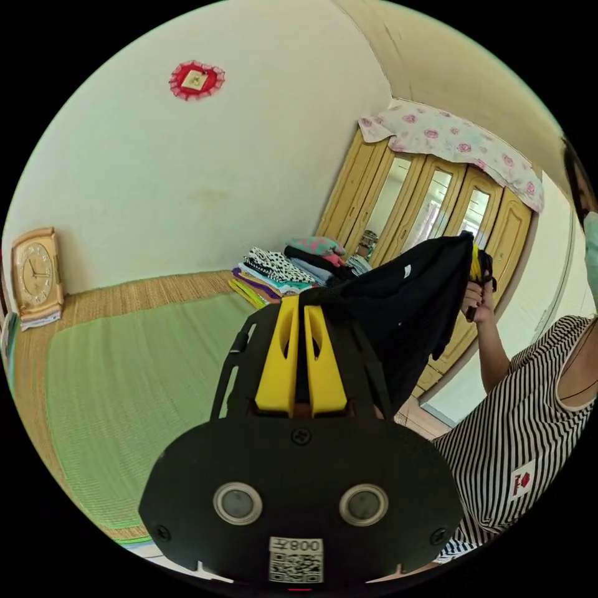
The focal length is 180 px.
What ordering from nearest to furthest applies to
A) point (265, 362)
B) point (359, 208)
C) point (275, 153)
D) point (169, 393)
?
point (265, 362)
point (169, 393)
point (275, 153)
point (359, 208)

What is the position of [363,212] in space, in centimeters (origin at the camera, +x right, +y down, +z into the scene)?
(53.1, -79.0, 133.8)

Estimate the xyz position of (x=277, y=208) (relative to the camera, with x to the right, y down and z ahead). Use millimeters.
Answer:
(-181, -725, 1203)

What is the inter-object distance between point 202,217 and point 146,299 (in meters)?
0.529

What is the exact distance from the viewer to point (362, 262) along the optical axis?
1.088 meters

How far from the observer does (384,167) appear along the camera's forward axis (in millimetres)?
1130

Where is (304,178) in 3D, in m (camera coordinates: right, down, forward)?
(0.021, -1.005, 1.193)

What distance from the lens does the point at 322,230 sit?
5.344ft

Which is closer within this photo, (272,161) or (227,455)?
(227,455)

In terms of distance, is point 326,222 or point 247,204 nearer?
point 247,204

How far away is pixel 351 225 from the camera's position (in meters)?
1.441

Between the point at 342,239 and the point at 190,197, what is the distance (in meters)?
1.254

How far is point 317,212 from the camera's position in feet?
5.144

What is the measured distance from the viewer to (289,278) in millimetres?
843

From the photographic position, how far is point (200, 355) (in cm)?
56.2

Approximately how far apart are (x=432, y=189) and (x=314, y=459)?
5.750 feet

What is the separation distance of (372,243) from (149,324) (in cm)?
159.4

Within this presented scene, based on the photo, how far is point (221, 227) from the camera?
37.77 inches

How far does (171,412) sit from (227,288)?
768 millimetres

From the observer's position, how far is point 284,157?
943 mm

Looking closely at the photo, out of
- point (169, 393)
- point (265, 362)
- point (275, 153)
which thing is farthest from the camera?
point (275, 153)

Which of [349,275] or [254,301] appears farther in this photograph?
[349,275]

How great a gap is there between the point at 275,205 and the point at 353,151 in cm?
98.3
